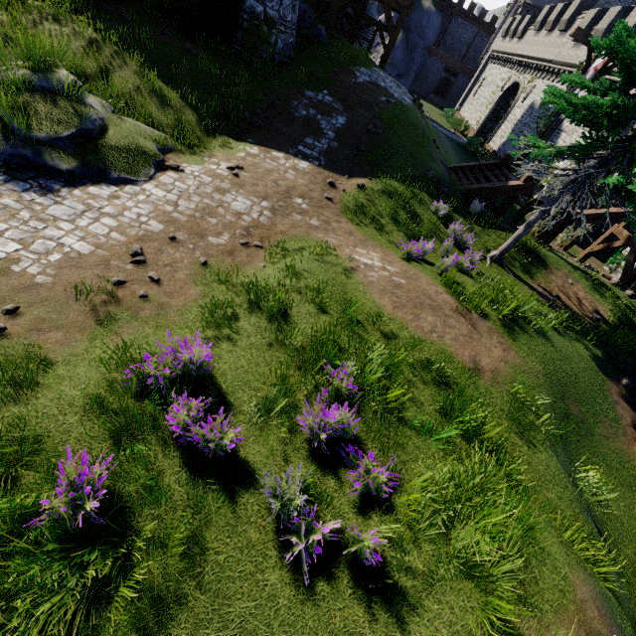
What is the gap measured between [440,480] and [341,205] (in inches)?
358

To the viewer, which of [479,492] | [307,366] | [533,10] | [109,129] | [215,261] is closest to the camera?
[479,492]

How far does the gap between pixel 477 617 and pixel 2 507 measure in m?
4.73

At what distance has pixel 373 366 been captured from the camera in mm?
5062

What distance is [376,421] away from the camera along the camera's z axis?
4.68 m

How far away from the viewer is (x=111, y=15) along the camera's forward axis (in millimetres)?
11844

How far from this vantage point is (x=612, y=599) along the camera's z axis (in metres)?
4.04

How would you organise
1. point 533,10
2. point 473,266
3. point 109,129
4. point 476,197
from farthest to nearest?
point 533,10
point 476,197
point 473,266
point 109,129

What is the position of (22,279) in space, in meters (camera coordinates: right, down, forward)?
(-4.74, -0.61, 5.09)

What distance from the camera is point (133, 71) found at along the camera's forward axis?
10.6 meters

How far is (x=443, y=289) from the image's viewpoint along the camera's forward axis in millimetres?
8250

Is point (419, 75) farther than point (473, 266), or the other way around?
point (419, 75)

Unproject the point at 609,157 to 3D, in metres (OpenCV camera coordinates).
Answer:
(8.07, -4.44, 8.80)

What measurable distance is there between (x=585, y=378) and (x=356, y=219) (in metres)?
7.87

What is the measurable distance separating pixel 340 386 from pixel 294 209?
6.68 m

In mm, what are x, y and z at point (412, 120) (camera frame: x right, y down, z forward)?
(4565, -9489, 15297)

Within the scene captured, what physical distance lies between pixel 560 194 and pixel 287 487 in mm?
11607

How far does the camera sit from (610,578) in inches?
159

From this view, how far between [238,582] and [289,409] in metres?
2.04

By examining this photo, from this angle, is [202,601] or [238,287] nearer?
[202,601]

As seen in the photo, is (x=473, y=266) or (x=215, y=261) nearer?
(x=215, y=261)

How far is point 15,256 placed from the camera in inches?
210

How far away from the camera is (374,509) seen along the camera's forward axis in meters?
3.84
